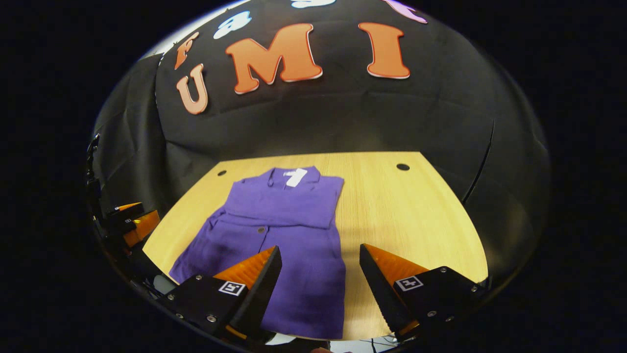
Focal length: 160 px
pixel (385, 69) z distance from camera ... 35.5cm.
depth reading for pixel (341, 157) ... 66.5cm.
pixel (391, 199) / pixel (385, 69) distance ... 48.2cm.
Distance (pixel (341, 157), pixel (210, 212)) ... 57.9cm.
